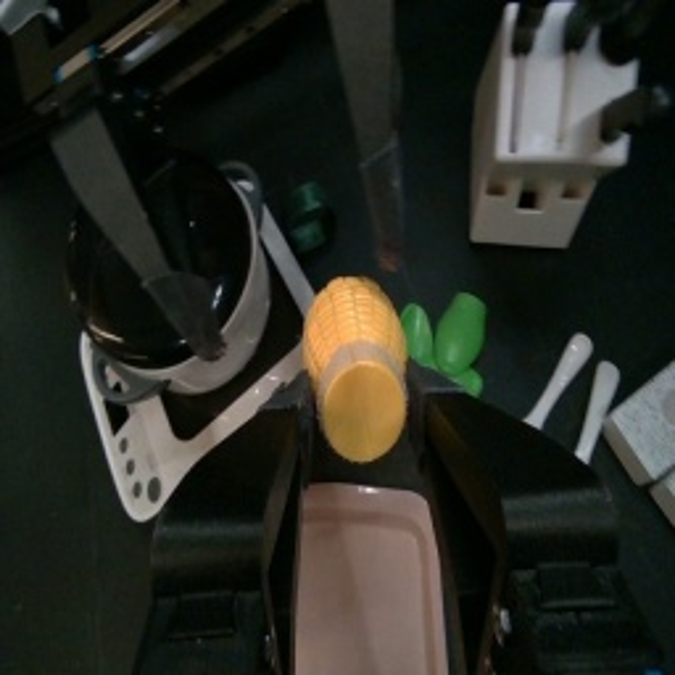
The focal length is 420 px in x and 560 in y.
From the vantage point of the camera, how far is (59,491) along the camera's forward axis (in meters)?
0.318

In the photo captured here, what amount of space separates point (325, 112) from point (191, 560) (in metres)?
0.391

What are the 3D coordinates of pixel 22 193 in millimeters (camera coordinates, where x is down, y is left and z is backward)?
(-117, 346, -446)

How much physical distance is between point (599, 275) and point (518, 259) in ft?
0.192

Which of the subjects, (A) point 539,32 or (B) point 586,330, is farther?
(B) point 586,330

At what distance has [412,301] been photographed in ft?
1.061

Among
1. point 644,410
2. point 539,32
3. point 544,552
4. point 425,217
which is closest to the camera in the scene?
point 544,552

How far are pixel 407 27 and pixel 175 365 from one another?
0.361 meters

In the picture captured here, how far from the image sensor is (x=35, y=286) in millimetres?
397

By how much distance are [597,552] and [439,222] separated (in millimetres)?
293

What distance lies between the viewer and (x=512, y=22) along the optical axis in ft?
0.706

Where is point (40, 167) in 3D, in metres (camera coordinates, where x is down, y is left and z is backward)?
(-0.142, 0.333, -0.457)

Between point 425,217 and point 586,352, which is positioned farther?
point 425,217

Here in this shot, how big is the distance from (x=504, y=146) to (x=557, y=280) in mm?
122

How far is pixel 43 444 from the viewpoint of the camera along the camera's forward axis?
33.5 centimetres

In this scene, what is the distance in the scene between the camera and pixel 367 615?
25.6 centimetres

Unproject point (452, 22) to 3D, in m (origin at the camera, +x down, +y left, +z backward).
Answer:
(-0.244, -0.116, -0.425)

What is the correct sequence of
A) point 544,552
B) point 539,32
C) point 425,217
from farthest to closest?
point 425,217 > point 539,32 > point 544,552

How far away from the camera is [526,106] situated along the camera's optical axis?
221mm

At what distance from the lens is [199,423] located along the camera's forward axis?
281 millimetres

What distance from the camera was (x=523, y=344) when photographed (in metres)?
0.299

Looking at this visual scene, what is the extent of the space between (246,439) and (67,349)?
1.136 ft
